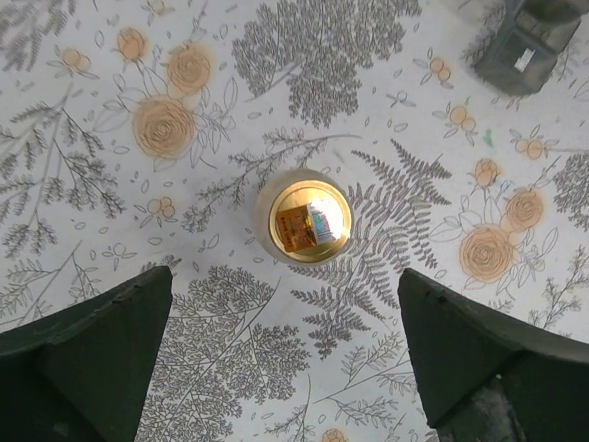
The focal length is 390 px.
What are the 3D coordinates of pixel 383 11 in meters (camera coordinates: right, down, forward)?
(0.059, -0.139, 0.260)

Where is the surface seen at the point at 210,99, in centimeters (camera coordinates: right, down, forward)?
(-5.5, -7.9, 25.5)

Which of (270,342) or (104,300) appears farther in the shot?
(270,342)

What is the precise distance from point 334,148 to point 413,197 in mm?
64

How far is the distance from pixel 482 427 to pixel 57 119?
276 millimetres

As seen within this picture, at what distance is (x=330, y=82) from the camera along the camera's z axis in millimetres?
260

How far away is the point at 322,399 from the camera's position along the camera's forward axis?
27.4cm

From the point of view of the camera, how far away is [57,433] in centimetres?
7.5

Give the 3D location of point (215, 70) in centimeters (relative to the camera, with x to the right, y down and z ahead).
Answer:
(-5.1, -9.8, 25.4)

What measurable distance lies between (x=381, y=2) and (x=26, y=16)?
0.747 feet

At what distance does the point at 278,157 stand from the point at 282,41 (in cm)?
7.6

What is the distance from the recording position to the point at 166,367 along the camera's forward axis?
0.264 meters

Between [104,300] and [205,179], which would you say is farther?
[205,179]

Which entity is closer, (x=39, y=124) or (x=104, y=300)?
(x=104, y=300)

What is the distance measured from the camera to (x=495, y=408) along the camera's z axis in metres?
0.079

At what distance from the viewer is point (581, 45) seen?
273mm

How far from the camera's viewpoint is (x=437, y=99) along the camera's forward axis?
26.7 cm

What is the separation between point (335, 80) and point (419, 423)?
251mm

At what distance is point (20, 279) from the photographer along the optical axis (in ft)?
0.826

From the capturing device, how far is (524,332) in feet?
0.282

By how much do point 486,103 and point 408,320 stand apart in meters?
0.200
